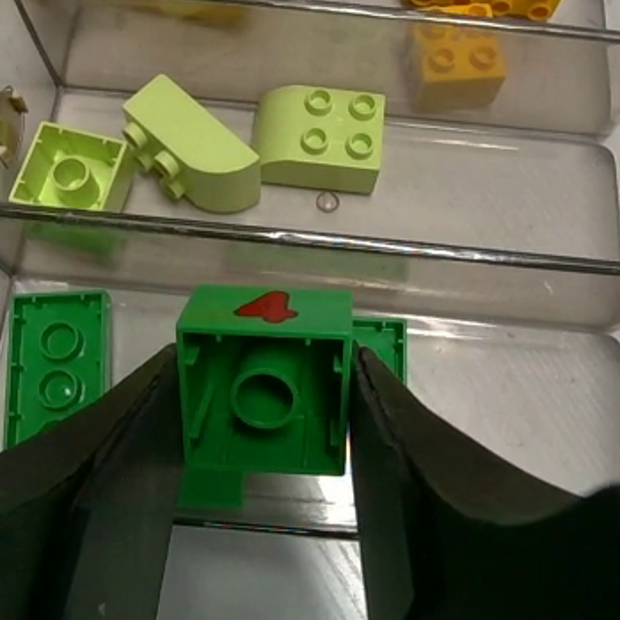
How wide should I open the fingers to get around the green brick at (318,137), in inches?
1.9 in

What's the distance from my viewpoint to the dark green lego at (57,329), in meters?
0.233 m

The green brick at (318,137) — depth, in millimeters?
249 mm

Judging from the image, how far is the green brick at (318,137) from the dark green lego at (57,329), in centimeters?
11.2 cm

